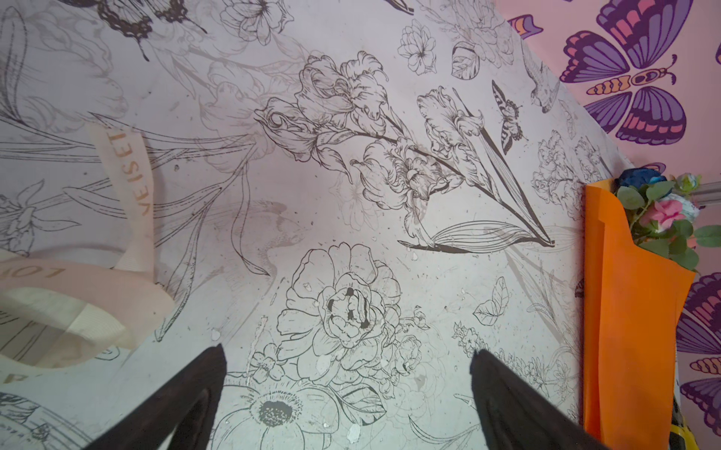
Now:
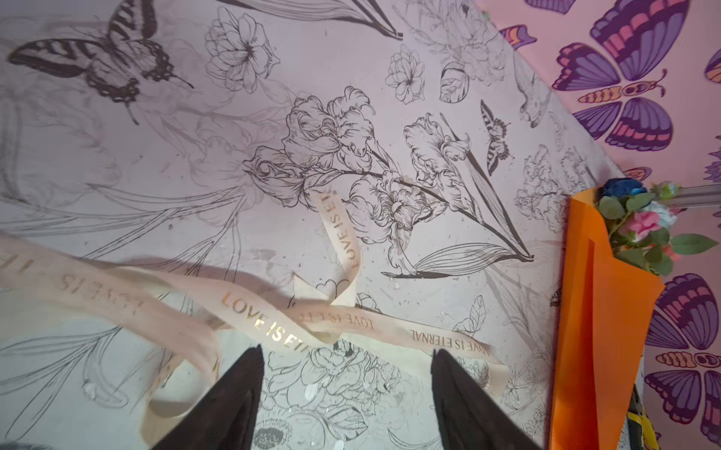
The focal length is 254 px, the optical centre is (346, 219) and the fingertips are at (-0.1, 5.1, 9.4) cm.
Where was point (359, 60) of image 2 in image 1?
[371, 28]
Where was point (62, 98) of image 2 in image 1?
[72, 26]
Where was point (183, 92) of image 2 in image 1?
[196, 36]
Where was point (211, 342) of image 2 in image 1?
[215, 295]
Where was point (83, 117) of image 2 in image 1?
[93, 47]
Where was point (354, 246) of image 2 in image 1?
[369, 210]
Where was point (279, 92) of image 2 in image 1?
[293, 47]
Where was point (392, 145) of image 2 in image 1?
[406, 113]
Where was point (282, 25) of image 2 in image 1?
out of view
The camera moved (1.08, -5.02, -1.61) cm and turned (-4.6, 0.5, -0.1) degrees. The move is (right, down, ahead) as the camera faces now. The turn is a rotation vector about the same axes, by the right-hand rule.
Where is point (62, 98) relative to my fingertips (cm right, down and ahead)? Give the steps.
Same point in image 1: (72, 26)
Lens distortion: small
With the camera's turn undone = (72, 26) rotated by (4.6, -0.5, 0.1) degrees = (48, -11)
Shift in y = -11 − 98 = -109 px
Pixels from centre = -11 − 219 = -230 px
Depth = (focal length × move down − pixels from centre × move ahead) ÷ shift = (254 × (-5.02) − (-230) × (-1.61)) ÷ (-109) = (-1275.08 − 370.3) ÷ (-109) = -1645.38 ÷ (-109) = 15.1 cm
Right of the camera ≈ -17.0 cm
Down from the camera ≈ -6.8 cm
From the fingertips = (right, down, depth) − fingertips = (-17.0, -6.8, 15.1) − (-0.1, 5.1, 9.4) = (-16.9, -11.9, 5.7) cm
Between the fingers? no
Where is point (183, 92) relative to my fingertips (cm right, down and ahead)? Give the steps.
Same point in image 1: (196, 36)
Lens distortion: small
With the camera's turn undone = (196, 36) rotated by (4.6, -0.5, 0.1) degrees = (183, 2)
Shift in y = 2 − 92 = -90 px
Pixels from centre = 2 − 219 = -217 px
Depth = (focal length × move down − pixels from centre × move ahead) ÷ shift = (254 × (-5.02) − (-217) × (-1.61)) ÷ (-90) = (-1275.08 − 349.37) ÷ (-90) = -1624.45 ÷ (-90) = 18.0 cm
Right of the camera ≈ -11.5 cm
Down from the camera ≈ -8.5 cm
From the fingertips = (right, down, depth) − fingertips = (-11.5, -8.5, 18.0) − (-0.1, 5.1, 9.4) = (-11.4, -13.6, 8.6) cm
Between the fingers? no
